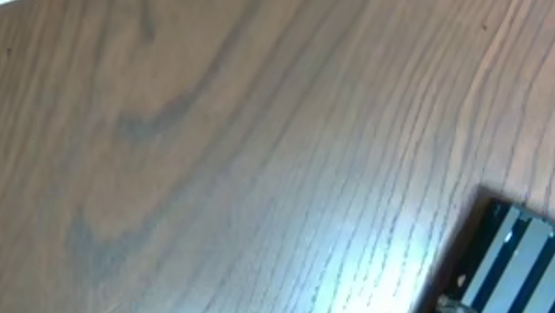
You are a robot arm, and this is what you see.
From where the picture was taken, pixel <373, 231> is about 35 centimetres away.
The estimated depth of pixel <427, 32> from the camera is 35 centimetres.
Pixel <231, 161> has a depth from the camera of 33 centimetres.
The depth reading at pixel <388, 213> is 35 centimetres.
